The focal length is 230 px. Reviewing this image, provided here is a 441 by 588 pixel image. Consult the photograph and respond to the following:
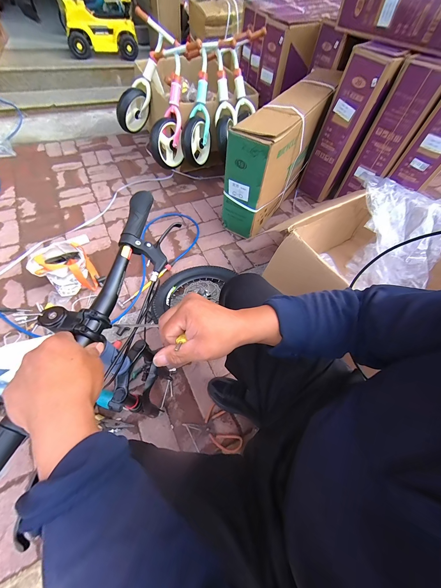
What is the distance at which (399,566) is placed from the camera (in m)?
0.168

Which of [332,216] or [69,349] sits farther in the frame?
[332,216]

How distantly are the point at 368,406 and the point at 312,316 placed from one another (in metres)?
0.126

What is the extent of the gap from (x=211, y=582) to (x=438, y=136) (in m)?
1.528

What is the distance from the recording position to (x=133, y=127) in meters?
1.545

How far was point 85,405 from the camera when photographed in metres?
0.237

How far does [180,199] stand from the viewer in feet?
4.750

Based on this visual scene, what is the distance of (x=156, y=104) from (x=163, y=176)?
1.367ft

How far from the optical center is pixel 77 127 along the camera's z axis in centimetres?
186.8

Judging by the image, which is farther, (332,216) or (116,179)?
(116,179)

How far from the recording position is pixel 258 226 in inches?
48.25

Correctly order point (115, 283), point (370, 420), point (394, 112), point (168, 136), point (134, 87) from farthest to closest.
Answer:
point (134, 87), point (168, 136), point (394, 112), point (115, 283), point (370, 420)

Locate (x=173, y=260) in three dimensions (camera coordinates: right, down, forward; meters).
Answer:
(-0.233, -0.169, 1.169)

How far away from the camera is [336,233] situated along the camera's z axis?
3.902 ft

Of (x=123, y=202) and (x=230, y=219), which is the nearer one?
(x=230, y=219)

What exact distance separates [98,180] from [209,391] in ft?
4.819

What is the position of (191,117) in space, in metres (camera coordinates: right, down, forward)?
(-0.156, -0.961, 1.273)

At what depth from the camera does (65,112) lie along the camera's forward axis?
6.630 ft

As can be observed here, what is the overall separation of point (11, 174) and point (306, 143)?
1.828 m

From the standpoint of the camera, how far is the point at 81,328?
1.083 feet

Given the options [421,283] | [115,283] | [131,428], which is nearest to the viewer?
[115,283]

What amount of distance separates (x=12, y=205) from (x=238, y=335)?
166.3cm

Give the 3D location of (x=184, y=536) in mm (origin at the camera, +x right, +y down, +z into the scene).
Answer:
(-32, 212, 204)
